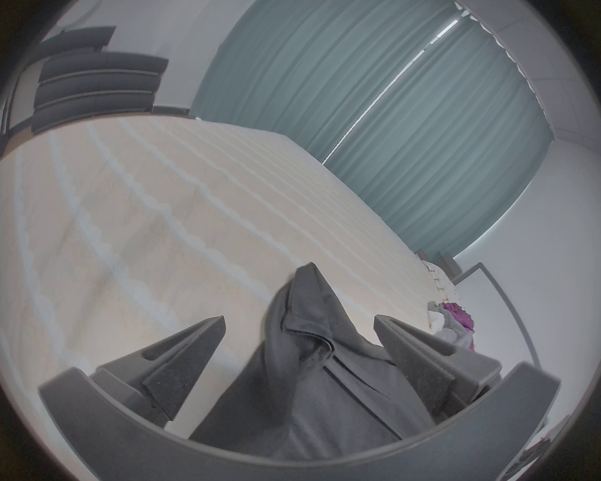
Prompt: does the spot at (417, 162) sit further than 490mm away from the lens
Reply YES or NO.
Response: YES

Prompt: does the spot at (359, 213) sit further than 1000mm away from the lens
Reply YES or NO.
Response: NO

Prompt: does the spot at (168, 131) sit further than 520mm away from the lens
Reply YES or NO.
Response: NO

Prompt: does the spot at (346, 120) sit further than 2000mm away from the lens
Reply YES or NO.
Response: NO

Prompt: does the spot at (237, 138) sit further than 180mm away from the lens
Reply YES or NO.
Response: YES

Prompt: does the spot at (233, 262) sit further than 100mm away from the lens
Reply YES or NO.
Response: YES

